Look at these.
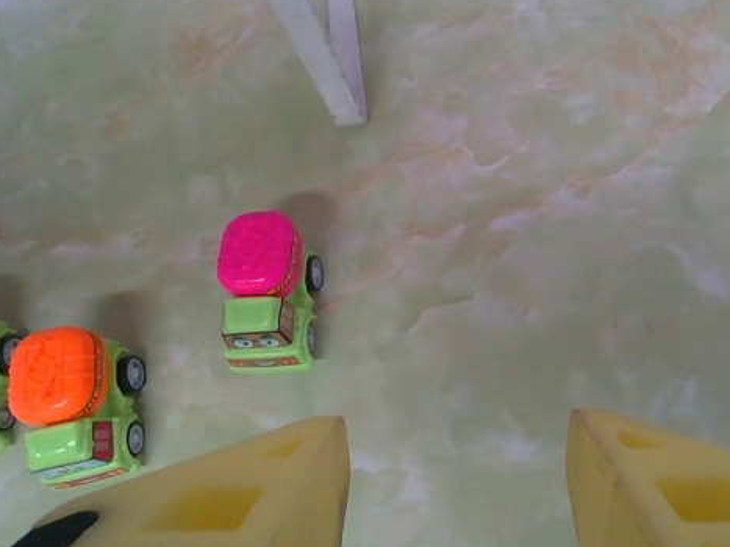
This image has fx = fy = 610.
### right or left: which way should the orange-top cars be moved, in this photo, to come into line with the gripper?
Right

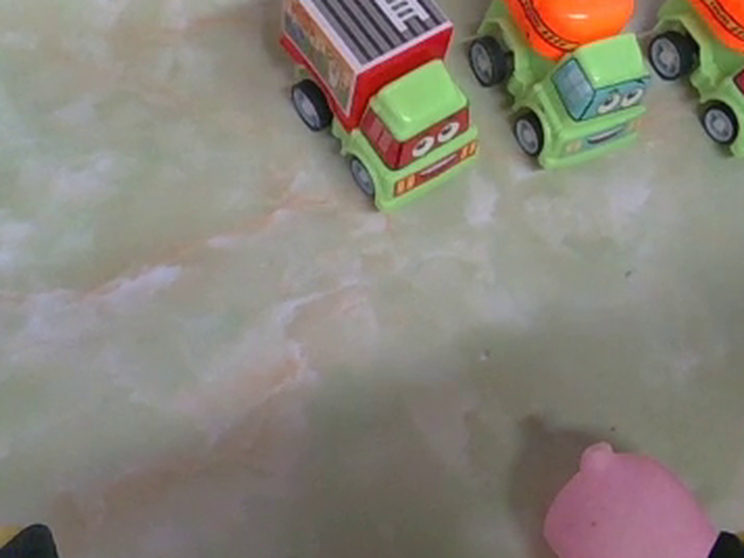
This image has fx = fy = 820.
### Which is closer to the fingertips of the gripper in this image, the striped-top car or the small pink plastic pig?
The small pink plastic pig

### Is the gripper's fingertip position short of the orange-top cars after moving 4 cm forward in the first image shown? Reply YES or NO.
YES

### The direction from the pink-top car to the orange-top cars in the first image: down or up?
Down

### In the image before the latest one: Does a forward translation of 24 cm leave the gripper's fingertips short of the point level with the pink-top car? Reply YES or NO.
NO

